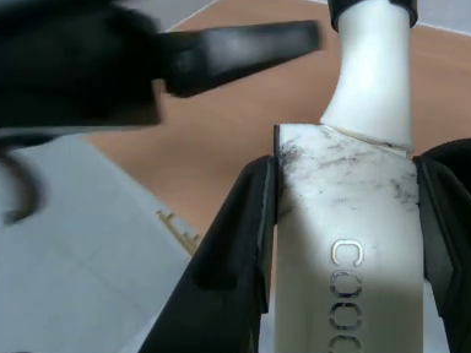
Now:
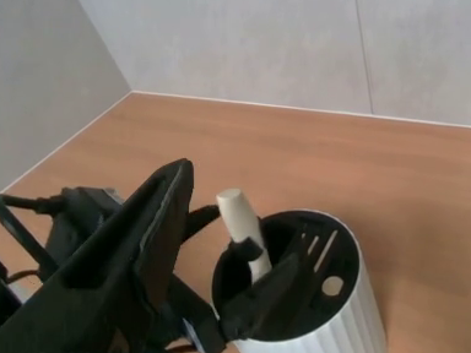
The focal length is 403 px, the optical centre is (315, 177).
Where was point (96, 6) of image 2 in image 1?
out of view
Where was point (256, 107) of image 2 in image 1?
hidden
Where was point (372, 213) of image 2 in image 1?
out of view
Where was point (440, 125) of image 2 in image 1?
out of view
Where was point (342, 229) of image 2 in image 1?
out of view
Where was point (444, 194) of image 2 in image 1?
out of view
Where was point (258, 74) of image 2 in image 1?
out of view
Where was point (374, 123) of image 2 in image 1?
out of view
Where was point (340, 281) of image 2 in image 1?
out of view
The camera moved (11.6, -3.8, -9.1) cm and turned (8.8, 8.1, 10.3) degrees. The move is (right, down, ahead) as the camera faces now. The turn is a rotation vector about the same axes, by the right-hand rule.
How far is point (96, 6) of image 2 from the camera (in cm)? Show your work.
Match in image 1: out of view, so can't triangulate
Depth by eye ≈ 103.9 cm
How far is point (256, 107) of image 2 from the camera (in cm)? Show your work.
Match in image 1: hidden, so can't triangulate
Depth by eye ≈ 100.6 cm
